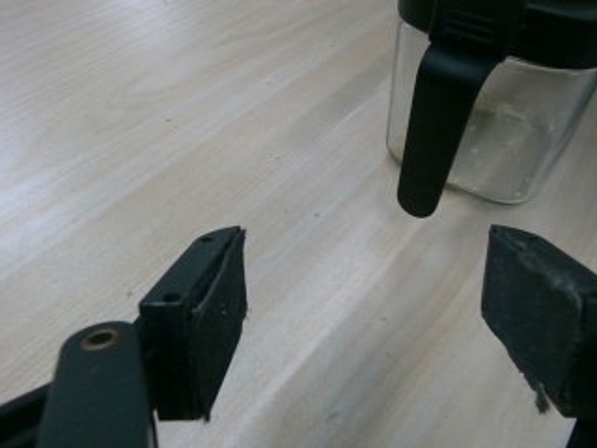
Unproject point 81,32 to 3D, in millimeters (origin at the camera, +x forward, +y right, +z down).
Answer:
(295, -152, -135)

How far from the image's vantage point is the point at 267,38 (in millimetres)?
276

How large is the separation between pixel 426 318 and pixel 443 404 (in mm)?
29

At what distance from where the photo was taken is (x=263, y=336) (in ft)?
0.47

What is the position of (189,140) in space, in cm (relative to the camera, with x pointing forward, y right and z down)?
(21.2, -5.5, -4.3)

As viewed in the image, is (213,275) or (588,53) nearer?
(213,275)

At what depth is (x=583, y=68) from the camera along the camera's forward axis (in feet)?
0.37

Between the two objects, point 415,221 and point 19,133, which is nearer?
point 415,221

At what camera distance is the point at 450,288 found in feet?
0.49

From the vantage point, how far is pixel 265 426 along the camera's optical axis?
0.13 metres

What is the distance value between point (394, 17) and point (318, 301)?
0.23 metres

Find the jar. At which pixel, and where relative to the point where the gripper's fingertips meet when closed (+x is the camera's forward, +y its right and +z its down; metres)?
[500, 140], offset (0.035, 0.056, -0.038)

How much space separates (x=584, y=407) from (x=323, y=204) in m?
0.13

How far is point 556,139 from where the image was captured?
14.3 centimetres

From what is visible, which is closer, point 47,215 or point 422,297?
point 422,297

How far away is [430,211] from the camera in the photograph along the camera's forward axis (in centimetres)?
14.3

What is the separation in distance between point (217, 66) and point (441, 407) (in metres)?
0.23

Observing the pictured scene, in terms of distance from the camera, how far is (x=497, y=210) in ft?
0.56
